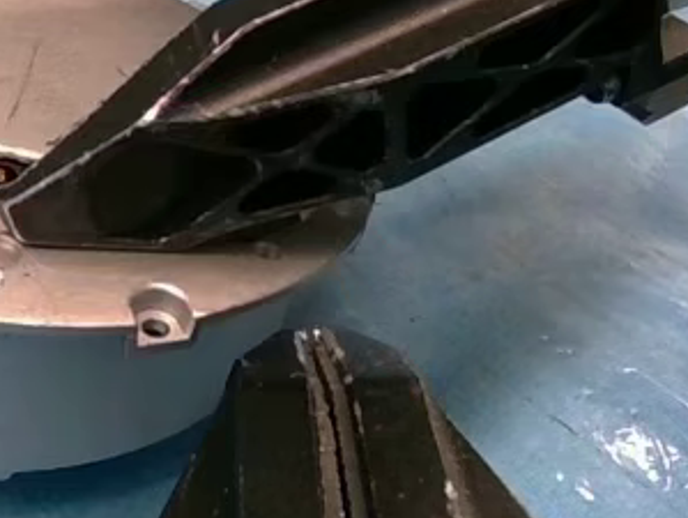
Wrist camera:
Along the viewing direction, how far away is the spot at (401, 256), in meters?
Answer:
about 0.182 meters
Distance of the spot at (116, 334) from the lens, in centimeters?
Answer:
about 9.0 centimeters
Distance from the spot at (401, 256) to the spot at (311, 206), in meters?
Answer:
about 0.083 meters
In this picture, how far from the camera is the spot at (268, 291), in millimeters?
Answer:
about 99 millimeters
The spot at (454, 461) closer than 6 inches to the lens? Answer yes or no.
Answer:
yes
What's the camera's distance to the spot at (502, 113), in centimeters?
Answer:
about 10.5 centimeters
